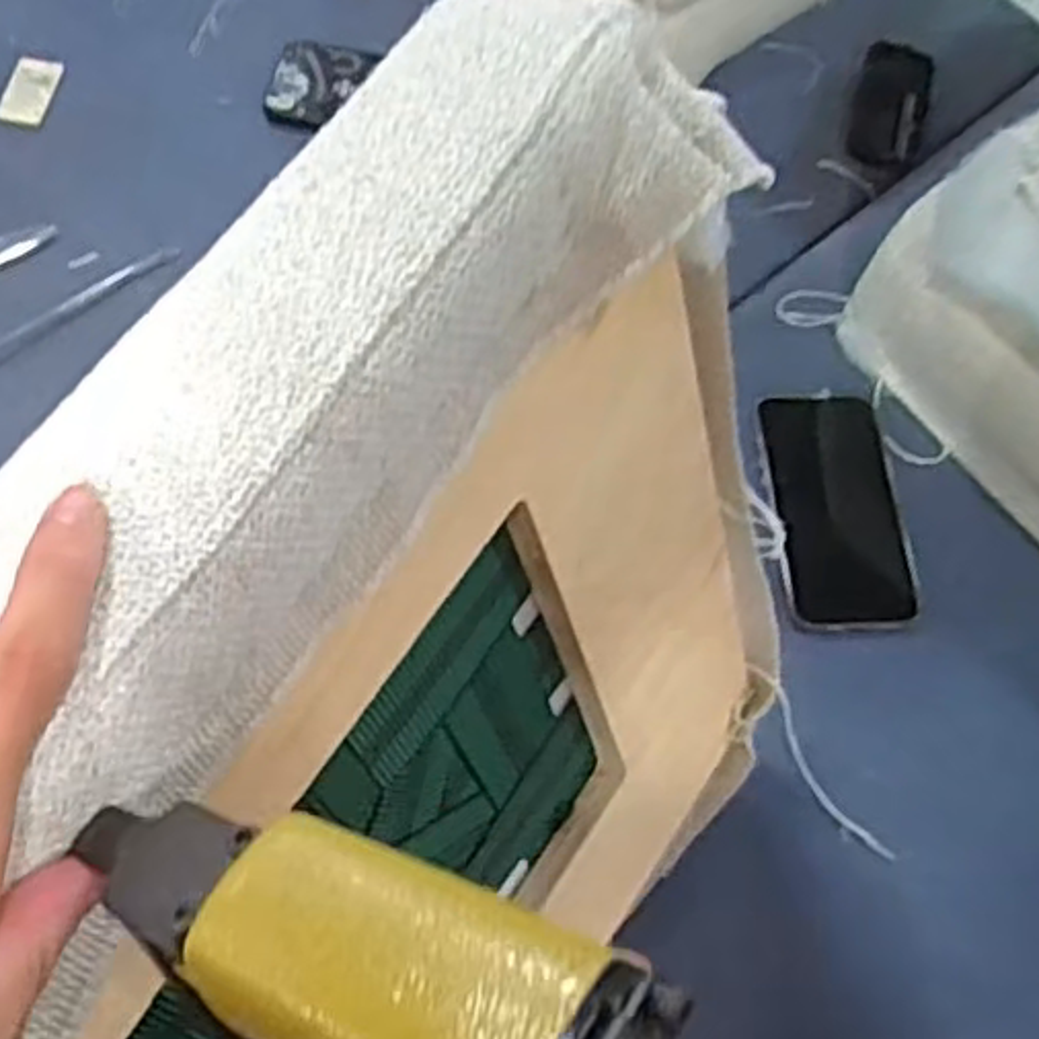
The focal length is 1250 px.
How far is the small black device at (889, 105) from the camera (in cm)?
92.2
